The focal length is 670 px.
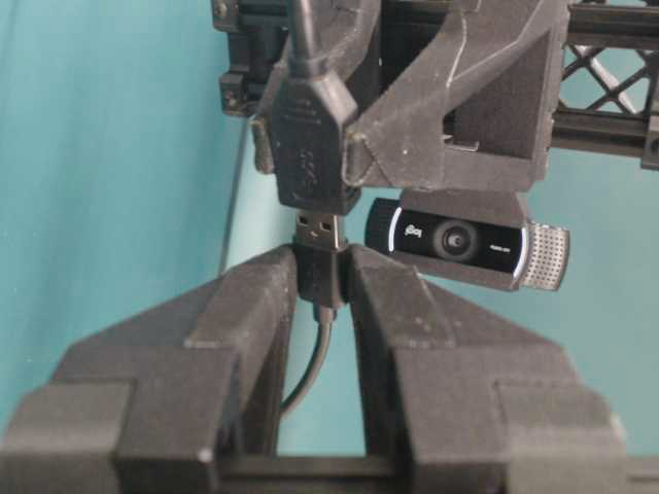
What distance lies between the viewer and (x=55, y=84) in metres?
0.317

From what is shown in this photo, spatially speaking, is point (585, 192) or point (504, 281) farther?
point (585, 192)

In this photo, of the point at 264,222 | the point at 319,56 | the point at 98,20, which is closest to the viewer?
the point at 319,56

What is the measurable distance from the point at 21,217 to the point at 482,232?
23.5cm

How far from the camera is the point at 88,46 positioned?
0.331m

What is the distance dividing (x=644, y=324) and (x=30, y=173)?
54.2 centimetres

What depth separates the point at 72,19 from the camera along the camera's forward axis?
0.314m

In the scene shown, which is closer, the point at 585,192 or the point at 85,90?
the point at 85,90

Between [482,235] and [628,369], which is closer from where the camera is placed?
[482,235]

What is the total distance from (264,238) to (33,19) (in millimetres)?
283

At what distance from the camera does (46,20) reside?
29.8 cm

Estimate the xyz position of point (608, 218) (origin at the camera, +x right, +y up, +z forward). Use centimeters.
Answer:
(26.9, 3.5, 63.5)

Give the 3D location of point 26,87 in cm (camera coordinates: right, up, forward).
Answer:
(-13.4, 7.5, 30.0)

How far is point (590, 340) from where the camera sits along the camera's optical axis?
0.639 meters

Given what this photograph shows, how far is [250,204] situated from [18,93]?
0.262 meters

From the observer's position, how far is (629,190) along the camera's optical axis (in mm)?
624

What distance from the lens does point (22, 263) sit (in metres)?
0.335

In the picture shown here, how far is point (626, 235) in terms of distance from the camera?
628 millimetres

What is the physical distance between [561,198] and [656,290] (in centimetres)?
12.1

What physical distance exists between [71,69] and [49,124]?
29 mm

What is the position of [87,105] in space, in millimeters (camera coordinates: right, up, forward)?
(-123, 78, 346)

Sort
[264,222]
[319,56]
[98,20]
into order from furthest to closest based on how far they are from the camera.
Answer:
[264,222] > [98,20] > [319,56]

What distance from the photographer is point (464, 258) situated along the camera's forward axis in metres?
0.365
